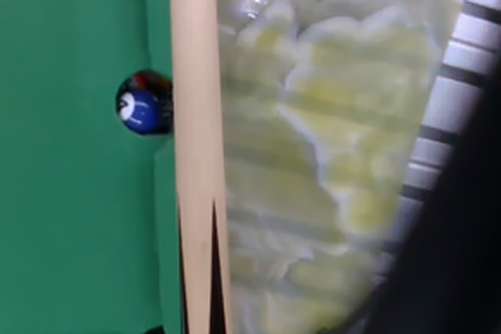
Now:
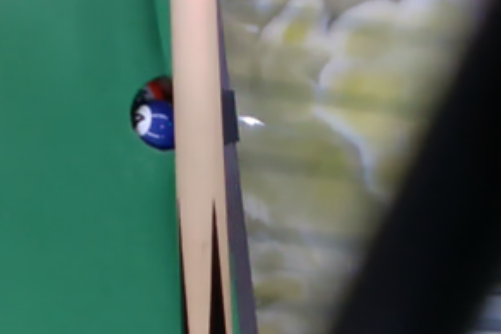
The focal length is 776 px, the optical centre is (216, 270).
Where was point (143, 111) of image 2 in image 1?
[127, 98]
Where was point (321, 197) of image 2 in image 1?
[277, 185]
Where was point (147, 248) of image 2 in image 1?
[120, 219]
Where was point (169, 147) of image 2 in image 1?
[147, 132]
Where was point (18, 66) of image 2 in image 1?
[19, 48]
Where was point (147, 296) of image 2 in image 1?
[116, 261]
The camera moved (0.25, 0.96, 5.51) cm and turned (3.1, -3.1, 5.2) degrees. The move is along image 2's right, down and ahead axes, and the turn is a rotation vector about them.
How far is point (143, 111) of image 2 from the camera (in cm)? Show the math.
Match in image 1: (127, 98)
Lens distortion: small
With the camera's turn undone = (127, 98) rotated by (-3.1, 3.1, -5.2) degrees = (157, 149)
Disparity in y = 149 - 111 = 38 px
Pixels from centre = 149 - 270 = -121 px
Depth = (focal length * move down - pixels from centre * move ahead) / disparity = (776 * 0.96 - (-121) * 5.51) / 38 = (744.96 - (-666.71)) / 38 = 1411.67 / 38 = 37.1 cm
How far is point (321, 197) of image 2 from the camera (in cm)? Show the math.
Match in image 1: (277, 185)
Lens distortion: small
With the camera's turn undone = (277, 185) rotated by (-3.1, 3.1, -5.2) degrees = (313, 220)
Disparity in y = 220 - 197 = 23 px
Pixels from centre = 220 - 270 = -50 px
Depth = (focal length * move down - pixels from centre * move ahead) / disparity = (776 * 0.96 - (-50) * 5.51) / 23 = (744.96 - (-275.5)) / 23 = 1020.46 / 23 = 44.4 cm
